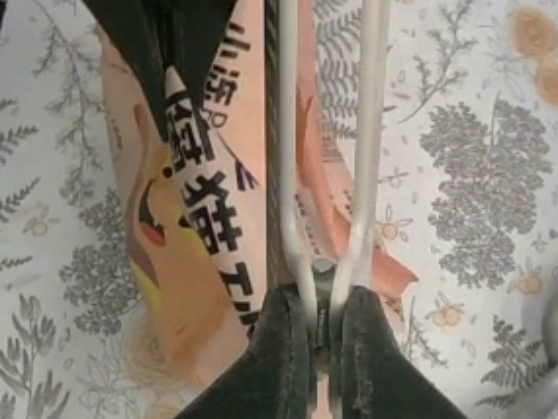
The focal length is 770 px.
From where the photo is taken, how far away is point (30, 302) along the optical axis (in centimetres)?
39.8

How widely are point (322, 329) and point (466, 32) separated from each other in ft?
1.39

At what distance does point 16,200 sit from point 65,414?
0.372ft

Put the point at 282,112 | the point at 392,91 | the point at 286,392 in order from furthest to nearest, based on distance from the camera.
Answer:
the point at 392,91 > the point at 282,112 > the point at 286,392

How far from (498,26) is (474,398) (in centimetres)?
25.1

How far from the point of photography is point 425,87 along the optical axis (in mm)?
487

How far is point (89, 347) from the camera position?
397mm

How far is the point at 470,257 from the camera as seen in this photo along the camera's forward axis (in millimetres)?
456

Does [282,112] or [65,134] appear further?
[65,134]

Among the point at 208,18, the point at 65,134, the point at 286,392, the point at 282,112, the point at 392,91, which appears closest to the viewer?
the point at 286,392

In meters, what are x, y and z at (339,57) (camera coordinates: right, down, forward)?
(0.039, -0.095, 0.481)

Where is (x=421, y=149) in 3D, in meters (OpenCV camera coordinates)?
(0.089, -0.037, 0.472)

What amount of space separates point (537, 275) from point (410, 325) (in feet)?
0.30

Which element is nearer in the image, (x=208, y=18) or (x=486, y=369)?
(x=208, y=18)

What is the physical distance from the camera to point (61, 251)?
409mm

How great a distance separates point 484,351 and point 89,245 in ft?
0.75

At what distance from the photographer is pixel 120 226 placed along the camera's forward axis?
0.42 meters

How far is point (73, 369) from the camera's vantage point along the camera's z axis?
39.2cm

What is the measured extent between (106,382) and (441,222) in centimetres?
21.1

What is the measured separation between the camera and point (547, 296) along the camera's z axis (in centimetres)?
45.9

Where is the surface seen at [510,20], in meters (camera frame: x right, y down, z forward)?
(0.159, -0.130, 0.519)

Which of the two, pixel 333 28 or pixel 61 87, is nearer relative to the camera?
pixel 61 87

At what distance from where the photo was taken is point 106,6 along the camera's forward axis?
23.7 centimetres
